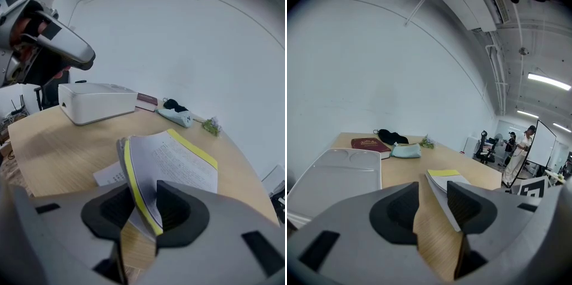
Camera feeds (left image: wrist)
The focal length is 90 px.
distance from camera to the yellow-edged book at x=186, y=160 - 19.4 cm
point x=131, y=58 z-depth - 71.6 cm
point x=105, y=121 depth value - 26.5 cm
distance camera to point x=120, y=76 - 85.8 cm
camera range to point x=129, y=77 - 83.7 cm
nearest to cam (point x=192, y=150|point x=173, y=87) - Point x=192, y=150
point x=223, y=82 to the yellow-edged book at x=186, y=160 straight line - 95.6 cm
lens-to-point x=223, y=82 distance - 54.4 cm
